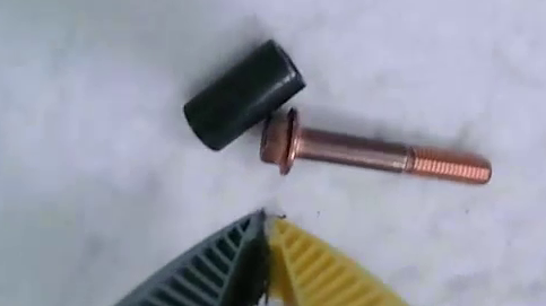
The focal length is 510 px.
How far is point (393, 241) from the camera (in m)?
0.172
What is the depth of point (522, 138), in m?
0.155
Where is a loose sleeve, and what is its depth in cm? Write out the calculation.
Pixel: (243, 94)
Edges: (194, 133), (292, 60)
Apparent size = √((292 - 194)² + (133 - 60)²) = 122 px
Real size ≈ 3.3 cm
Depth = focal length · real size / apparent size = 510 · 3.3 / 122 = 13.8 cm
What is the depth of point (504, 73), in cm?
14.6
